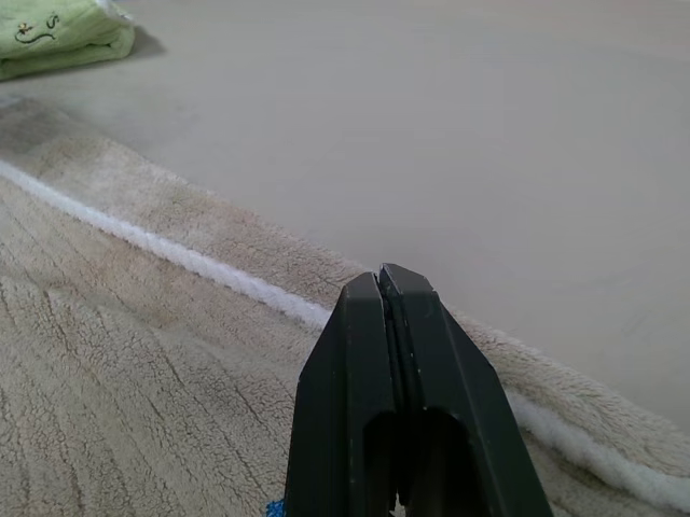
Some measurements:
In this photo, of the spot at (159, 479) and the spot at (525, 461), the more distant one is the spot at (159, 479).
Depth comparison of the spot at (375, 352) and the spot at (119, 442): the farther is the spot at (119, 442).
The range from the camera to the spot at (585, 410) is 11 cm.
